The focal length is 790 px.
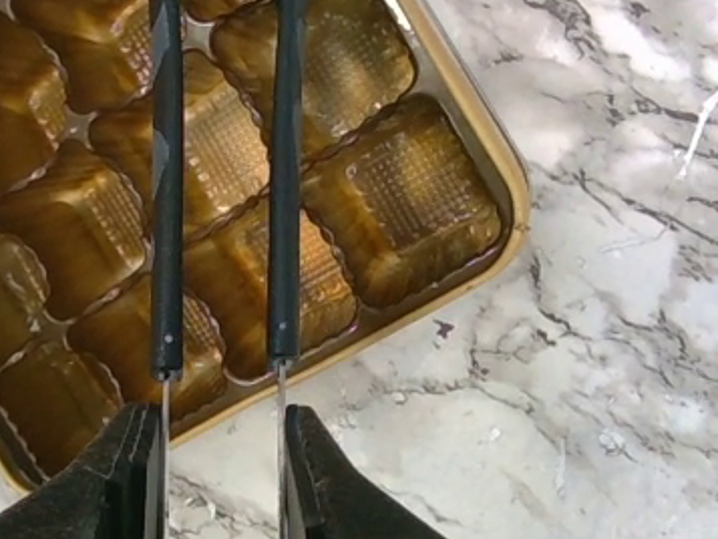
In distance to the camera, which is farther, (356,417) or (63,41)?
(356,417)

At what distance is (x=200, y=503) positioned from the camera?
29.2cm

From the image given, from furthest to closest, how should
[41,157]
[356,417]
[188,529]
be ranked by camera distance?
1. [188,529]
2. [356,417]
3. [41,157]

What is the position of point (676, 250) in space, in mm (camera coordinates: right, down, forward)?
(91, -5, 242)

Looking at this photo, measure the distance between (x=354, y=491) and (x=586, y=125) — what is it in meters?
0.172

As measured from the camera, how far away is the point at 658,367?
0.814 ft

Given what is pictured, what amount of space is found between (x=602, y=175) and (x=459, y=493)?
4.42 inches

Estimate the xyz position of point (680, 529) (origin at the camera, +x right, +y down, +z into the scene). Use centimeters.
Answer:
(10.0, 8.2, 25.5)

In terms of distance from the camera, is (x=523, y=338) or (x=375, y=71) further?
(x=523, y=338)

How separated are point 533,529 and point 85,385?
0.162m

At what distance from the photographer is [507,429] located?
0.261 metres

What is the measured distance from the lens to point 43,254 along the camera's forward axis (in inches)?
9.33

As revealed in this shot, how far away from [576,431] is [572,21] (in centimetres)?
12.3

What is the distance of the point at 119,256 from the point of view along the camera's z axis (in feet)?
0.865

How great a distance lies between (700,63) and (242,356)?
15.1 cm

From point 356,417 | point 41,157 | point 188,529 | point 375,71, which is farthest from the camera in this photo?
point 188,529

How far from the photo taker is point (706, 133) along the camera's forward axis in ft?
0.770

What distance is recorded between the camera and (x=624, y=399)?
252mm

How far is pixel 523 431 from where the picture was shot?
0.854ft

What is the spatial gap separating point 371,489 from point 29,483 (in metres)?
0.186

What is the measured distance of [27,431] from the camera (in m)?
0.250

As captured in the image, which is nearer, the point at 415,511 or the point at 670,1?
the point at 670,1

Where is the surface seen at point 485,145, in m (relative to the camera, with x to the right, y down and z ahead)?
(0.029, -0.029, 0.192)
